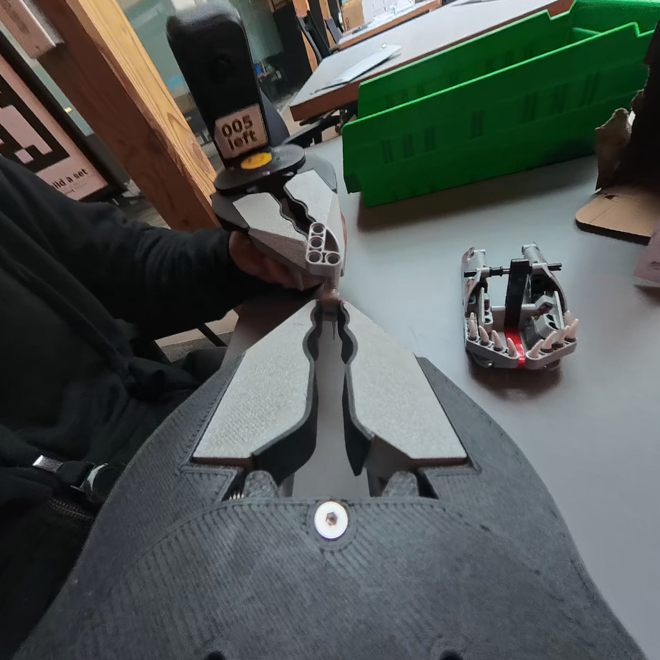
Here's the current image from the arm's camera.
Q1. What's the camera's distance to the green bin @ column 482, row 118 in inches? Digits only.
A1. 11.1

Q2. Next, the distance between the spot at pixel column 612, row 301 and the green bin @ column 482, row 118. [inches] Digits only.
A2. 8.7

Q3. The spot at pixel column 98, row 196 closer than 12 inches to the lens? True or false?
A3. False.

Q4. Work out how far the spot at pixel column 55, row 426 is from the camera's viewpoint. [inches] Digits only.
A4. 9.7

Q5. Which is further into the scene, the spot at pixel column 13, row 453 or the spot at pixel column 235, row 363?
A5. spot at pixel column 13, row 453

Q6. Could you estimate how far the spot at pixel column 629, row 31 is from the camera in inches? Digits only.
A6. 8.8

